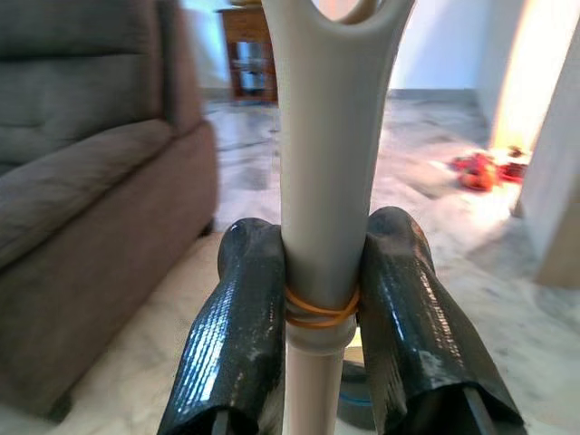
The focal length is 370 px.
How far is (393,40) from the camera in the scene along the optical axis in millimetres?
64

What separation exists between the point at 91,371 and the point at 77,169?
0.537 meters

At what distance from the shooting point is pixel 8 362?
821 mm

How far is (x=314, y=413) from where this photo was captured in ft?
0.410

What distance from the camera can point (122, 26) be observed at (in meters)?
0.934

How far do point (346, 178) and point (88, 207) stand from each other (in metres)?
0.936

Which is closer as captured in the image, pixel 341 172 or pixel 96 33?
pixel 341 172

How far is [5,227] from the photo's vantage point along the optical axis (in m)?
0.812

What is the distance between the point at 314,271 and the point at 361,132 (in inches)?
1.30

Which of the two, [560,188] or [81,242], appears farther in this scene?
[560,188]

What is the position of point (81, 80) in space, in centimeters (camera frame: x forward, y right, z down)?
(96.9, -56.3, -36.0)

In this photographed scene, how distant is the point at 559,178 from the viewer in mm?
1077

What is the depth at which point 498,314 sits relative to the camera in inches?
41.75

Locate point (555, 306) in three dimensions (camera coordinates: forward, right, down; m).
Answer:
(1.073, 0.758, 0.263)

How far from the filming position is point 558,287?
3.744ft

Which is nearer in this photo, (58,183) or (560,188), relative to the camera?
(58,183)

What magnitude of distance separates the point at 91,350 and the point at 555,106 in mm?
1545
